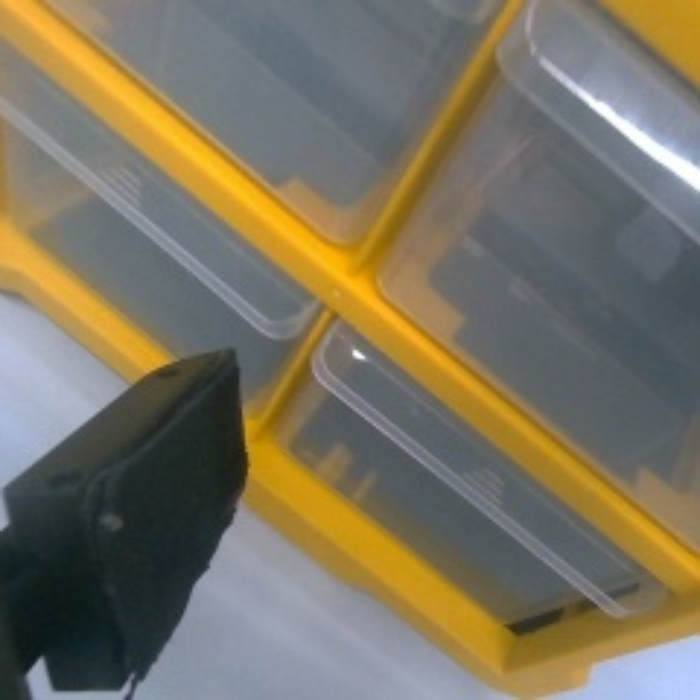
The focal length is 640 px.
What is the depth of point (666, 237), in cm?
11.8
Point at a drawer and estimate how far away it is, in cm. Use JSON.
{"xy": [628, 269], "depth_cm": 12.6}
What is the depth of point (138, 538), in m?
0.065
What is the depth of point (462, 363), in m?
0.159
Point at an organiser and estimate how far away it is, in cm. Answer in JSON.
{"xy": [409, 479], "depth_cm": 20.2}
